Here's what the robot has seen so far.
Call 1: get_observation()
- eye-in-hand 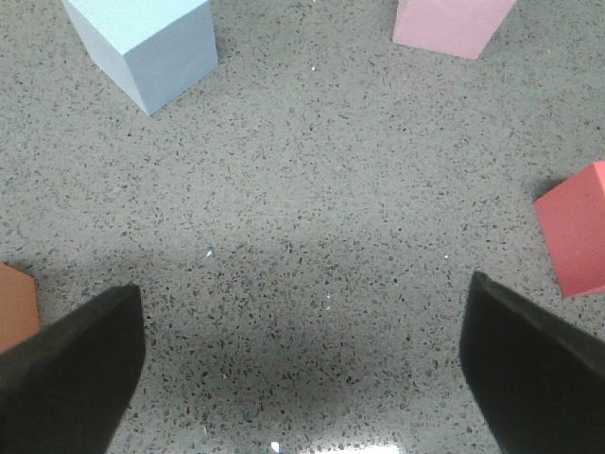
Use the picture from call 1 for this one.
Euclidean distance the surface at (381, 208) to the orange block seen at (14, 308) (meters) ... 0.21
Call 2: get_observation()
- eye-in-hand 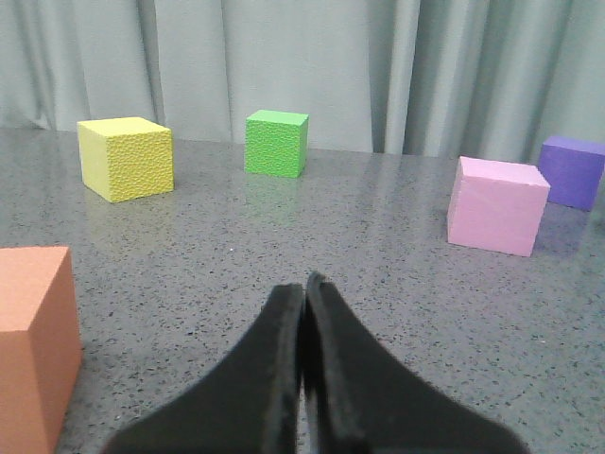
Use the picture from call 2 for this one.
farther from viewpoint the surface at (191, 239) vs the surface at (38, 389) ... surface at (191, 239)
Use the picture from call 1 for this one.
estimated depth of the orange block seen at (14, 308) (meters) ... 0.23
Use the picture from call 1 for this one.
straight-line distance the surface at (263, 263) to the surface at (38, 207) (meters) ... 0.14
